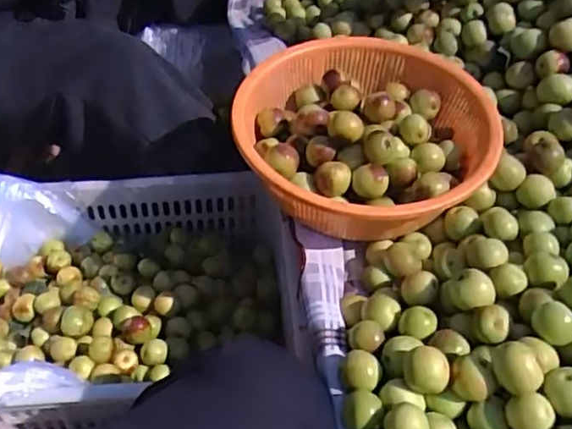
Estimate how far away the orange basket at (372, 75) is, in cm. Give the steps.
Edge pixels: (231, 134), (504, 134)
Actual size ≈ 29.4 cm
Size in the image = 504 - 231 = 273 px
Focal length ≈ 620 px
Distance from the camera = focal length × actual size / size in the image = 620 × 29.4 / 273 = 66.8 cm
